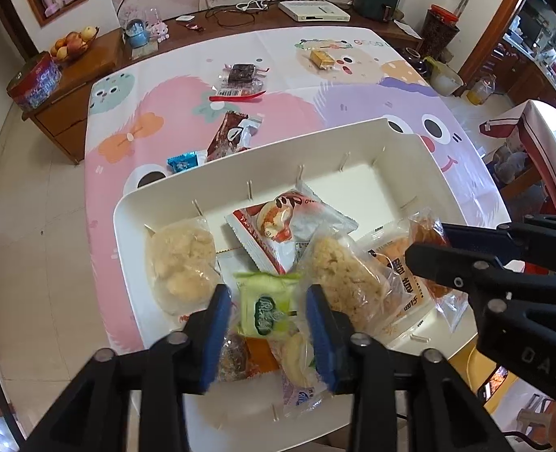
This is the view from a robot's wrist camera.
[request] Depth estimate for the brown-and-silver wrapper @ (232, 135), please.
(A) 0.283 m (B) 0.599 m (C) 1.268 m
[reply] A
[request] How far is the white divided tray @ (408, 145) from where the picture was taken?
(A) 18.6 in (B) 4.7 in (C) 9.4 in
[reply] C
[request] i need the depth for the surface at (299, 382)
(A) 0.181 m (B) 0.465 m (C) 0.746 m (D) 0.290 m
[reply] A
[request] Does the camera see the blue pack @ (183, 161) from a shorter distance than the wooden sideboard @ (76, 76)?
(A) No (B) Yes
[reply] B
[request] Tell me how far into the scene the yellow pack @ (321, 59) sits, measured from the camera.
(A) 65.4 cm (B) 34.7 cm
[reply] B
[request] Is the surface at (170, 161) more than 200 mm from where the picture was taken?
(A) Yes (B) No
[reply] A
